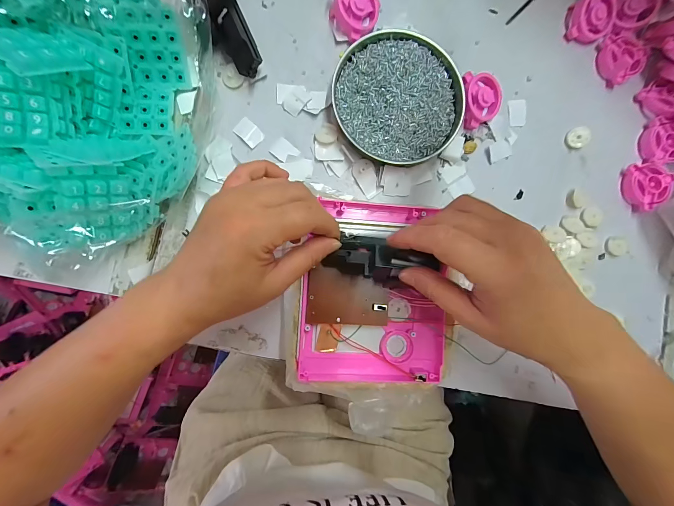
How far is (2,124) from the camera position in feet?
0.71

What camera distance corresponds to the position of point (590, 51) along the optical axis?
1.150 ft

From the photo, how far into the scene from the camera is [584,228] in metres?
0.34

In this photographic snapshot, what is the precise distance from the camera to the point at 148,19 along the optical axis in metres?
0.25

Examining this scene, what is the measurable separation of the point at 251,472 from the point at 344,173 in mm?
327

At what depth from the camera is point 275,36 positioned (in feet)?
1.02

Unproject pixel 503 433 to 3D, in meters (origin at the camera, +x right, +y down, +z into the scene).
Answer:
(0.473, 0.514, 0.837)

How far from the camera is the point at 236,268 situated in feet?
0.57

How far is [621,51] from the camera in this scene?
1.098 ft

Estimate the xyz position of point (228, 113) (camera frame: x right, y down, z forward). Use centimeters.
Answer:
(-11.2, -14.4, 30.4)

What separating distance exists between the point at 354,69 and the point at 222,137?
0.502 ft

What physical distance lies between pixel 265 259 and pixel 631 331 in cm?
45.2

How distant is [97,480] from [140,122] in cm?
85.8

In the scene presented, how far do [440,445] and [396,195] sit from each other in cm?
32.9

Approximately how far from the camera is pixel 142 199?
257 millimetres

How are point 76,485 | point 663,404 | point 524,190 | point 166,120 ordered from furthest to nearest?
point 76,485
point 524,190
point 166,120
point 663,404

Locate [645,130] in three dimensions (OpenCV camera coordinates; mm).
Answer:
(371, -147, 355)

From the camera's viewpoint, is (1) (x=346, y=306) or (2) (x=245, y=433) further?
(2) (x=245, y=433)

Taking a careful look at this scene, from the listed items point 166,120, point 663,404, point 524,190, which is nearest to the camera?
point 663,404

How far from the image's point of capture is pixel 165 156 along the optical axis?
0.27 metres

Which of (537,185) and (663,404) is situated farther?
(537,185)

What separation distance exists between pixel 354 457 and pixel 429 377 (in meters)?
0.15

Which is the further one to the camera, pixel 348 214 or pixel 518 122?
pixel 518 122
